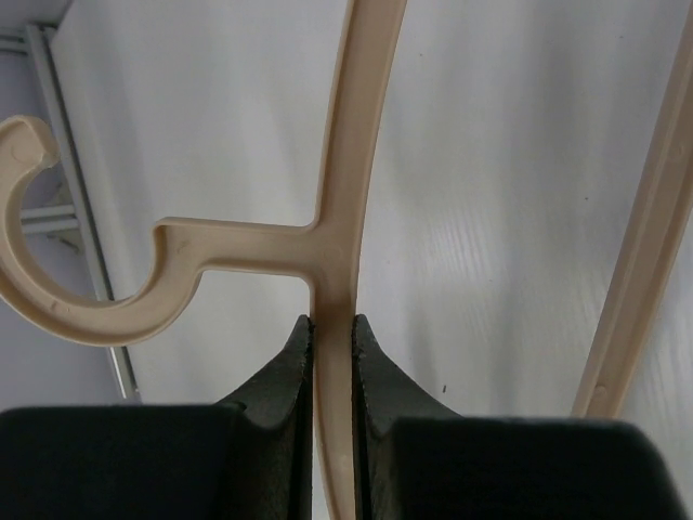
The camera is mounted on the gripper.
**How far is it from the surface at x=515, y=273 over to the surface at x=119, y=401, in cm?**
The distance from the surface at x=515, y=273 to the surface at x=119, y=401 is 74.5 cm.

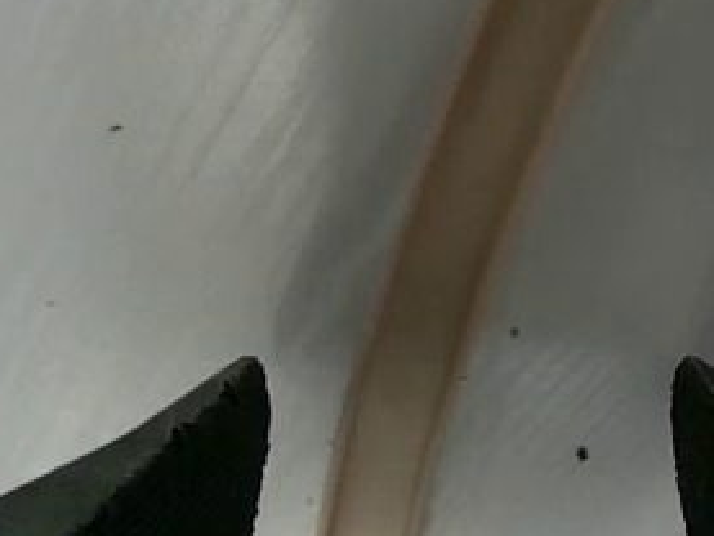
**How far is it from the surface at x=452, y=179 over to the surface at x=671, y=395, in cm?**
The distance from the surface at x=452, y=179 to the surface at x=671, y=395 is 4.8 cm.

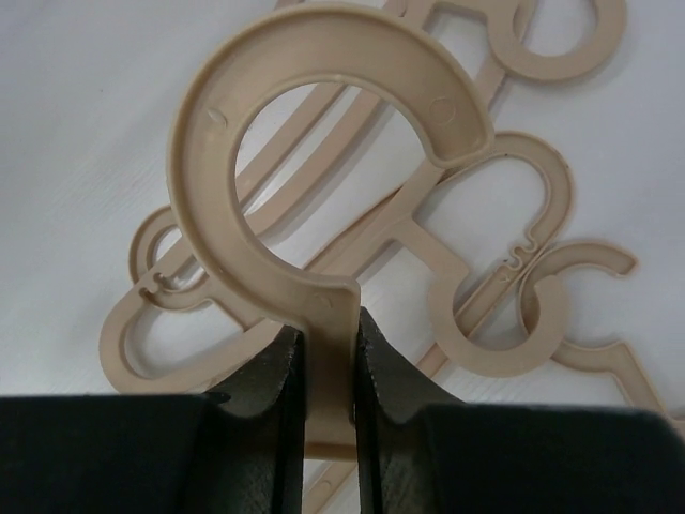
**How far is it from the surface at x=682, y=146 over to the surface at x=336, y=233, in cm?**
The distance from the surface at x=682, y=146 to the surface at x=336, y=233 is 21.9 cm.

